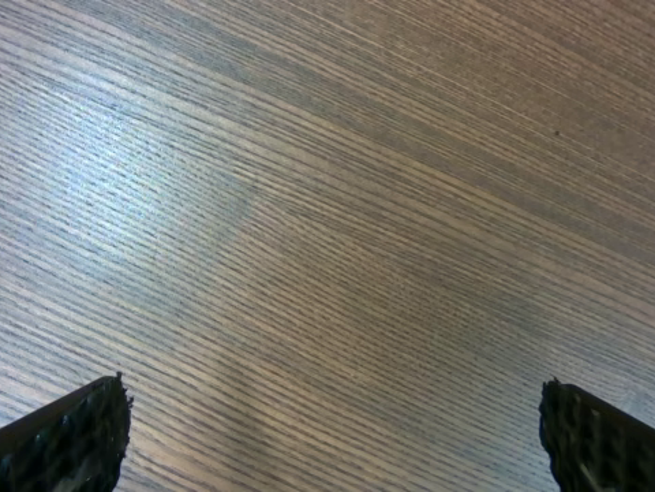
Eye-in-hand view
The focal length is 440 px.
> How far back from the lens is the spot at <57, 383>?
About 5.8 inches
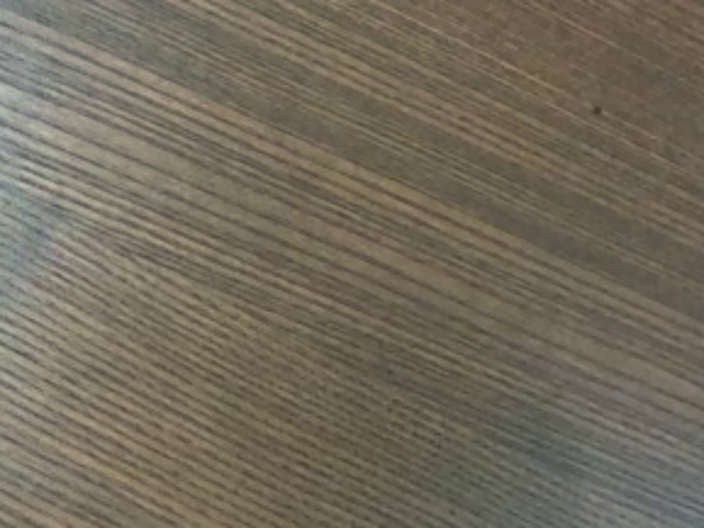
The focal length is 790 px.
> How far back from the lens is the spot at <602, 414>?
About 7.1 inches
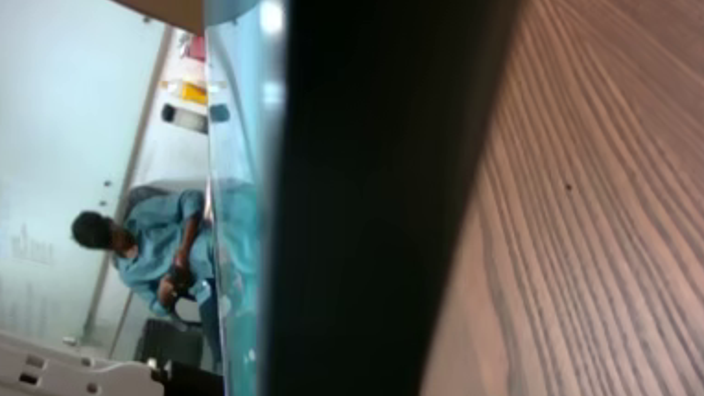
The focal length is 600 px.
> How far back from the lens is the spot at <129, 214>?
About 96.9 inches
